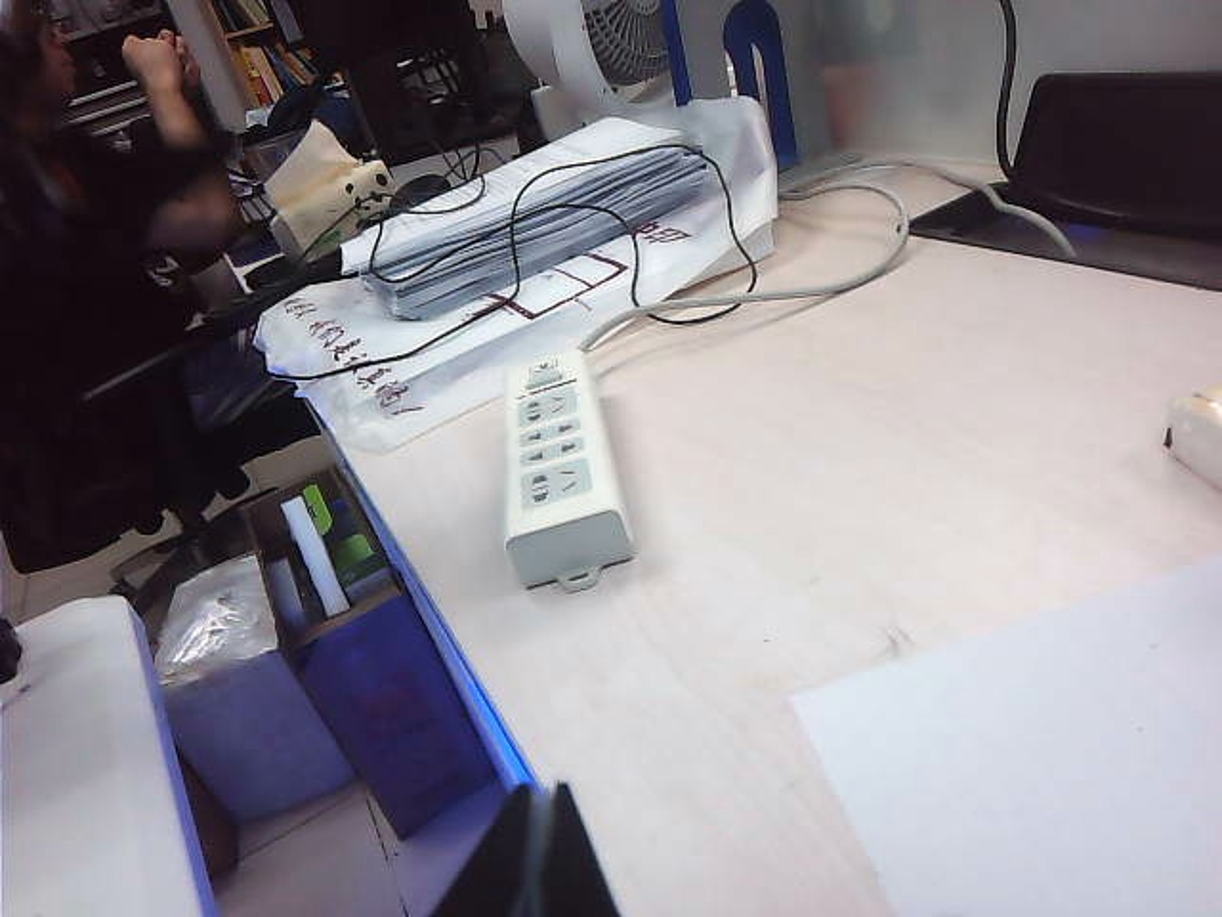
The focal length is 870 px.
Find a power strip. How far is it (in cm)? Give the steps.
Location: (558, 469)
Opposite edges: (506, 481), (612, 455)
Size in the image = sqrt((612 - 506)**2 + (481 - 455)**2) = 109 px
True size ~ 5.4 cm
Depth = focal length * true size / size in the image = 870 * 5.4 / 109 = 43.1 cm
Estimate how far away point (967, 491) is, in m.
0.39
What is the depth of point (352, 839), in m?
1.24
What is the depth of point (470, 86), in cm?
136.8
